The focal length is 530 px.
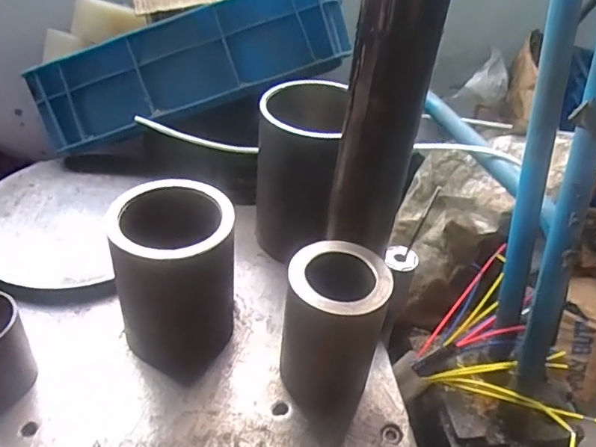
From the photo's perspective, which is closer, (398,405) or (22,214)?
(398,405)

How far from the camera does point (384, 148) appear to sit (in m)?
0.456

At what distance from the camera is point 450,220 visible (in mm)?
723

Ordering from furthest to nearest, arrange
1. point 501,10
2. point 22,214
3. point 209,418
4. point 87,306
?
point 501,10 → point 22,214 → point 87,306 → point 209,418

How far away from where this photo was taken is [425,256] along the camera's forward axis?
71.7 cm

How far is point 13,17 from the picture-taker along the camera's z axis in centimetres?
94.9

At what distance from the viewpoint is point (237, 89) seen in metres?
0.691

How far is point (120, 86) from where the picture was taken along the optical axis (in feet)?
2.289

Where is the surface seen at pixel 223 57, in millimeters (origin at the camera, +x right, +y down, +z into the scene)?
(-97, -216, 689)

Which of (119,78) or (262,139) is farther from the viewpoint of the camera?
(119,78)

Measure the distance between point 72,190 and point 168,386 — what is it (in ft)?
1.067

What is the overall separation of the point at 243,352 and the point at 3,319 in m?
0.224

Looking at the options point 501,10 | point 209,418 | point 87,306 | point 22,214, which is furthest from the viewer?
point 501,10

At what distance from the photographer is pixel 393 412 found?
19.87 inches

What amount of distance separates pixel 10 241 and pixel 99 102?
21.8cm

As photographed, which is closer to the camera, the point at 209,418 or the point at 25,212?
the point at 209,418

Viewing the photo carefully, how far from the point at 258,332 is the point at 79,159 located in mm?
397

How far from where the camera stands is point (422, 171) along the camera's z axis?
784 mm

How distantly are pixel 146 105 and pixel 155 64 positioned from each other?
0.177 feet

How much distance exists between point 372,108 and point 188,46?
35.7cm

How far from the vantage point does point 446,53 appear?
110.1cm

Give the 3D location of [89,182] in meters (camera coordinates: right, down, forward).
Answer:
(-0.285, -0.057, 0.716)

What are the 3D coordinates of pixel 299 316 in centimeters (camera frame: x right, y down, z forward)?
(0.1, 8.3, 47.4)
